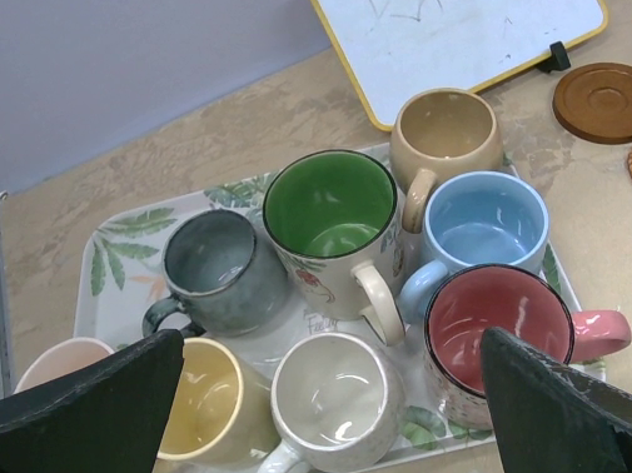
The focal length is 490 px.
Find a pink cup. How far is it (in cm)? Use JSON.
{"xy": [484, 297], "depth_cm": 32.9}
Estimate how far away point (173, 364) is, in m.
0.14
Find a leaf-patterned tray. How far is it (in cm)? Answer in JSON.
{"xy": [120, 275], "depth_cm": 49.9}
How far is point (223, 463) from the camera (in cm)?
34.0
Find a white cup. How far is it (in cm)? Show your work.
Pixel: (68, 357)
Edge pixels: (24, 373), (104, 343)
Size in pixels = √((104 - 24)² + (373 - 343)²) = 85 px
Physical size ≈ 6.3 cm
Depth = focal length · physical size / size in pixels = 490 · 6.3 / 85 = 36.3 cm
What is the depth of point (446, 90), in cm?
43.5
